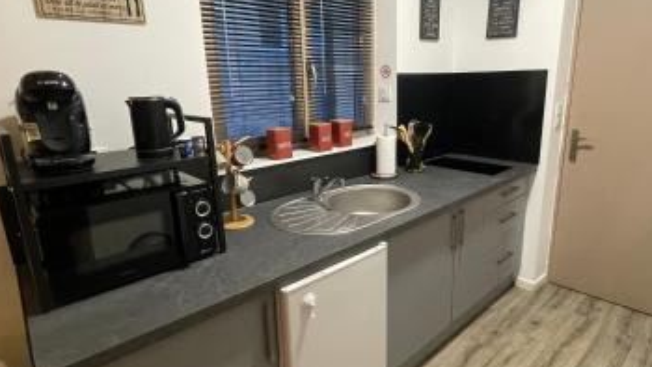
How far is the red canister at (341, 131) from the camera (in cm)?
206.9
